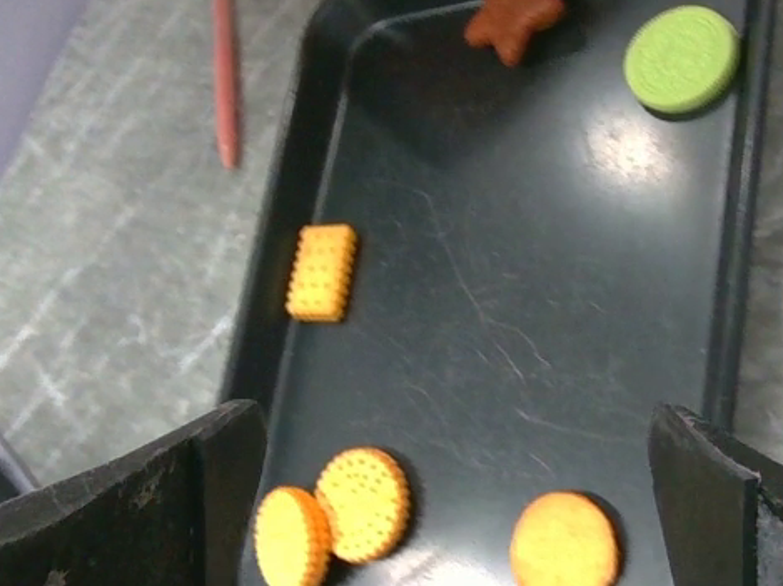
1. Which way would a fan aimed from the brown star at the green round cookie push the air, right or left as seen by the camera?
right
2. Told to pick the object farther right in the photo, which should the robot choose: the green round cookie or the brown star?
the green round cookie
